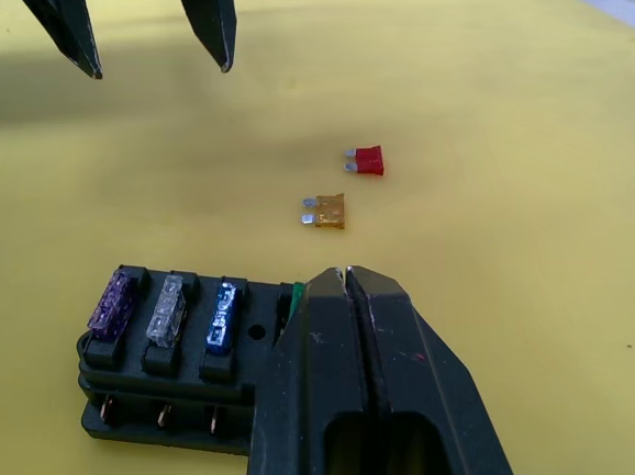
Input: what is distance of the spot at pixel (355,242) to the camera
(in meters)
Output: 0.183 meters
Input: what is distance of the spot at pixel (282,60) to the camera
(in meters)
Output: 0.280 meters
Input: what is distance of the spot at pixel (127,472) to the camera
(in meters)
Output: 0.120 meters
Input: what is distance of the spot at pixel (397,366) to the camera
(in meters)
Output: 0.064 meters
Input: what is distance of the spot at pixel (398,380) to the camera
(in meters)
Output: 0.062 meters
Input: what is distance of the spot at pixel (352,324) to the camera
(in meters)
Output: 0.071 meters
